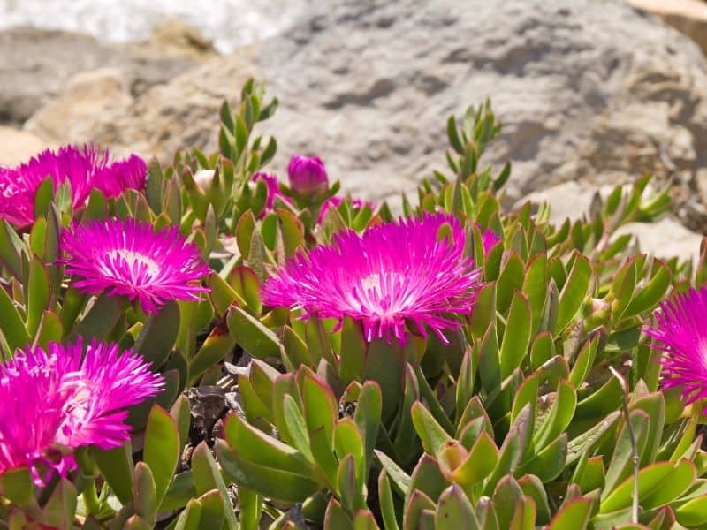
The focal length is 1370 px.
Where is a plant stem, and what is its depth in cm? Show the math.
Pixel: (632, 444)
Edges: (616, 370), (637, 522)
Size in the image = sqrt((637 - 616)^2 + (522 - 370)^2) = 153 px
Physical size ≈ 3.9 cm
Depth = focal length * physical size / size in the image = 1370 * 3.9 / 153 = 34.9 cm
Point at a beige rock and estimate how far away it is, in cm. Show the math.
Pixel: (84, 109)
Edges: (35, 133), (126, 86)
Size in the image = sqrt((126 - 35)^2 + (133 - 86)^2) = 102 px
Physical size ≈ 7.3 cm
Depth = focal length * physical size / size in the image = 1370 * 7.3 / 102 = 98.0 cm
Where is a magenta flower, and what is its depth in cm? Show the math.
Pixel: (383, 279)
Edges: (263, 288), (477, 272)
Size in the image = sqrt((477 - 263)^2 + (288 - 272)^2) = 215 px
Physical size ≈ 6.0 cm
Depth = focal length * physical size / size in the image = 1370 * 6.0 / 215 = 38.2 cm
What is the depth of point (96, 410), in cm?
33.8
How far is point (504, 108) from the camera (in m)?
0.796
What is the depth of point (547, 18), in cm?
83.0
